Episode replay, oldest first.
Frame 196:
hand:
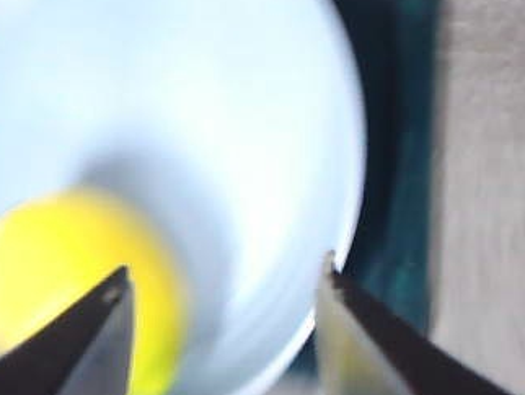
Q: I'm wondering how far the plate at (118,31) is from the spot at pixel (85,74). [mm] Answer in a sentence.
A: The direct distance between the spot at pixel (85,74) and the plate at (118,31) works out to 21mm.
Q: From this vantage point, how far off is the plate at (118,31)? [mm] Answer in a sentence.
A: The plate at (118,31) is at a depth of 257mm.
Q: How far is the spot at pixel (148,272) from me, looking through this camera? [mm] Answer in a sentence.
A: The distance between the camera and the spot at pixel (148,272) comes out to 229mm.
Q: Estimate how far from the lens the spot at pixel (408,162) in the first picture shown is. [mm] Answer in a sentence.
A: Along the camera's viewing axis, the spot at pixel (408,162) in the first picture shown is 227mm out.
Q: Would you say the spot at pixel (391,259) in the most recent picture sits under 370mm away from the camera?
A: Yes.
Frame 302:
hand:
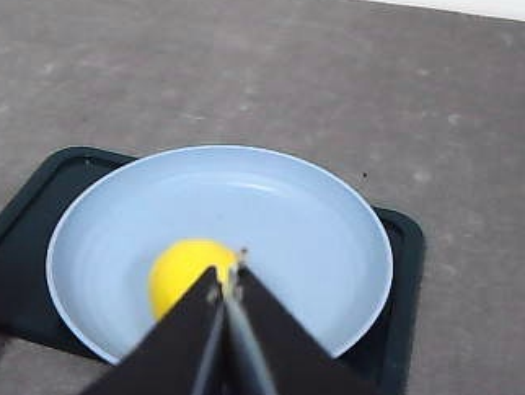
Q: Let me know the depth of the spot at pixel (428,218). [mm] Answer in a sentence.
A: Seen from the camera, the spot at pixel (428,218) lies at a depth of 509mm.
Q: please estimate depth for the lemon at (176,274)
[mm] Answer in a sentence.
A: From the look of it, the lemon at (176,274) is 381mm from the camera.
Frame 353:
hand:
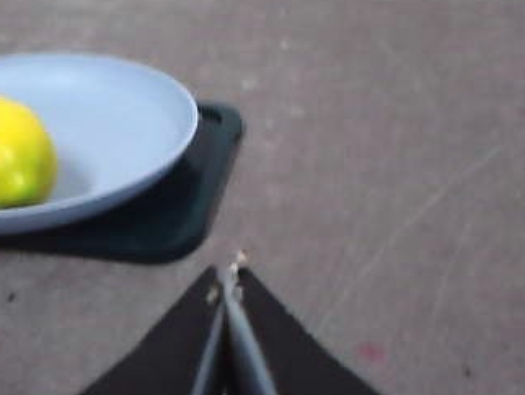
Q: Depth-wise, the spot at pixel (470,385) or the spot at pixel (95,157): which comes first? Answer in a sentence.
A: In the comparison between the spot at pixel (470,385) and the spot at pixel (95,157), the closer to the camera is the spot at pixel (470,385).
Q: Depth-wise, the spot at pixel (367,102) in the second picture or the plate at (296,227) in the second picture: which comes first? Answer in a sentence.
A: Comparing how far the spot at pixel (367,102) in the second picture and the plate at (296,227) in the second picture are from the camera, the nearer is the plate at (296,227) in the second picture.
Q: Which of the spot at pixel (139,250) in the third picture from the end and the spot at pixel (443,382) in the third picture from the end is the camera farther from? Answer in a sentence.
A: Looking at the spot at pixel (139,250) in the third picture from the end and the spot at pixel (443,382) in the third picture from the end, the one further back is the spot at pixel (139,250) in the third picture from the end.
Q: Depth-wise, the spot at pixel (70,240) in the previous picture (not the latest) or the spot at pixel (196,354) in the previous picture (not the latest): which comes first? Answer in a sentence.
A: Of the spot at pixel (196,354) in the previous picture (not the latest) and the spot at pixel (70,240) in the previous picture (not the latest), the one nearer the lens is the spot at pixel (196,354) in the previous picture (not the latest).
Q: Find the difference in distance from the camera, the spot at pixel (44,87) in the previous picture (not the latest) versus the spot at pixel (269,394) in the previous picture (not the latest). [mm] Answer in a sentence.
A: Depth-wise, the spot at pixel (44,87) in the previous picture (not the latest) exceeds the spot at pixel (269,394) in the previous picture (not the latest) by 526mm.
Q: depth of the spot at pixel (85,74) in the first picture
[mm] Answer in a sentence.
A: From the lens, the spot at pixel (85,74) in the first picture is about 266mm away.
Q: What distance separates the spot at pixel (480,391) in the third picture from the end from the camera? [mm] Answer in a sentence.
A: The camera sees the spot at pixel (480,391) in the third picture from the end at a depth of 92mm.
